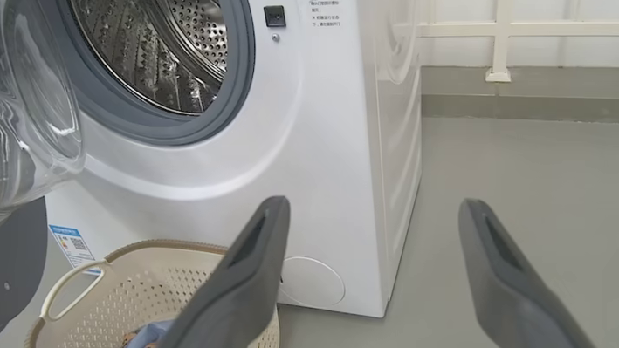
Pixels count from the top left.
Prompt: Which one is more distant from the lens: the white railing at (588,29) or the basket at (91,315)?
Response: the white railing

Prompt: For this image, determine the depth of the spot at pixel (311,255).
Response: 58.4 centimetres

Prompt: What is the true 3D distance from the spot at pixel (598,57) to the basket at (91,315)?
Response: 131.1 centimetres

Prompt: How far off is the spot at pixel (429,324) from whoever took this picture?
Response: 61.3 centimetres

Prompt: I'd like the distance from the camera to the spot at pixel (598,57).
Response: 110.9 centimetres

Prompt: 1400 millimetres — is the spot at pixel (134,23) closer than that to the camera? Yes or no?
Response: yes

